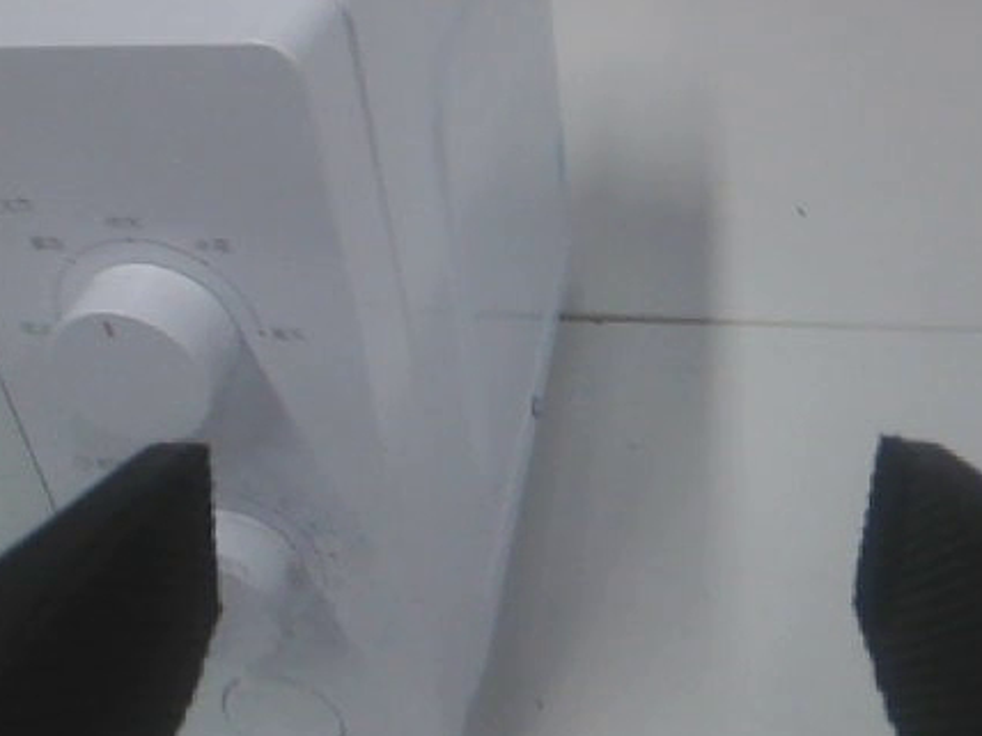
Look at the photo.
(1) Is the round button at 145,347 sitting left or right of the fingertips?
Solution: left
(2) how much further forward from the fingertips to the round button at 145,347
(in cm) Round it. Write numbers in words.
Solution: twelve centimetres
